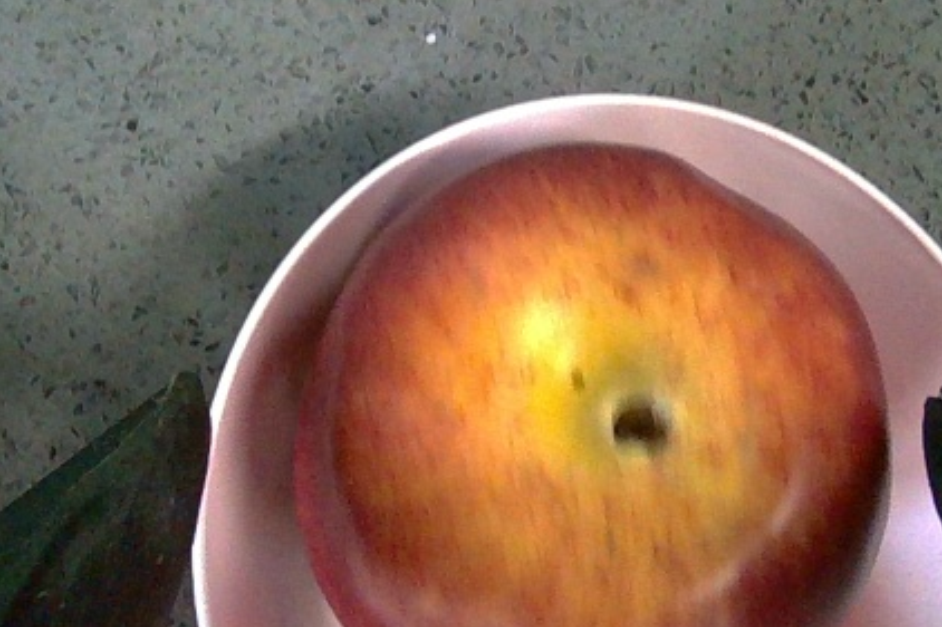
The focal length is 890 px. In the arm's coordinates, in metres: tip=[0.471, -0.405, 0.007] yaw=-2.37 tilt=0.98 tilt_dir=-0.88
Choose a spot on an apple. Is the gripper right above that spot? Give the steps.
Apple: at (594, 436)
Spot straight below the gripper: (553, 412)
Gap right in the picture ≈ 0.001 m
Gap up in the picture ≈ -0.004 m
Picture right, in the arm's axes = (cos(yaw), sin(yaw)) = (cos(-2.37), sin(-2.37)) = (-0.717, -0.697)
Picture up, in the arm's axes = (-sin(yaw), cos(yaw)) = (0.697, -0.717)
Move = gap right · picture right + gap up · picture up = 0.001 · (-0.717, -0.697) + (-0.004) · (0.697, -0.717) = (-0.004, 0.002) m
New position = tip + move = (0.471, -0.405) + (-0.004, 0.002) = (0.467, -0.403) m
Distance to move = √((-0.004)² + 0.002²) = 0.004 m
Lined up (within 0.02 m)? 0.004 < 0.02, so yes
